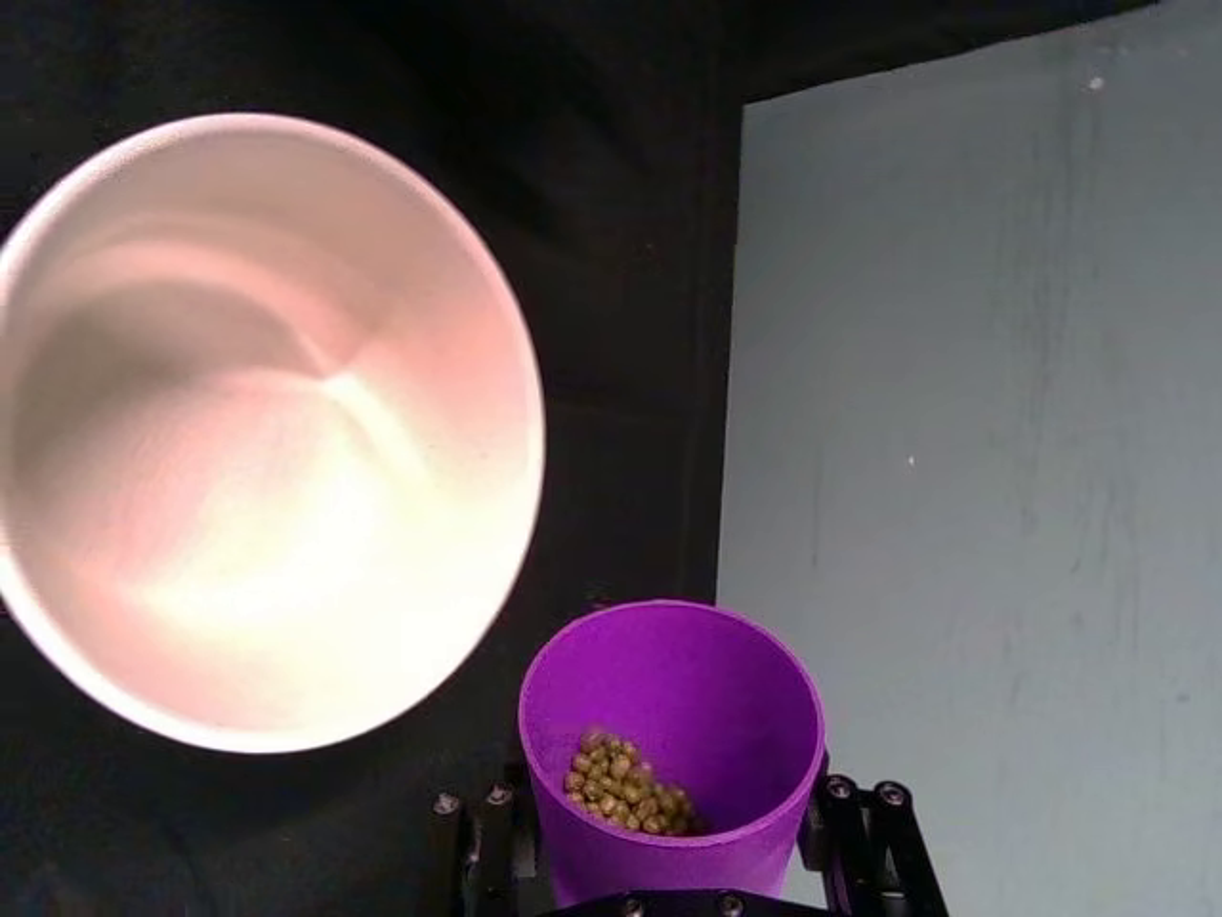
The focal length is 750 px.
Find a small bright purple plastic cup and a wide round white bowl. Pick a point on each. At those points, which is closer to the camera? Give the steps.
Small bright purple plastic cup: pixel (711, 746), depth ≈ 16.0 cm
Wide round white bowl: pixel (273, 400), depth ≈ 22.0 cm
Depths: 16.0 < 22.0
Answer: small bright purple plastic cup
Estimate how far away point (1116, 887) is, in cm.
57.7
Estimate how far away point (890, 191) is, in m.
0.721
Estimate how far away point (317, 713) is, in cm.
16.6
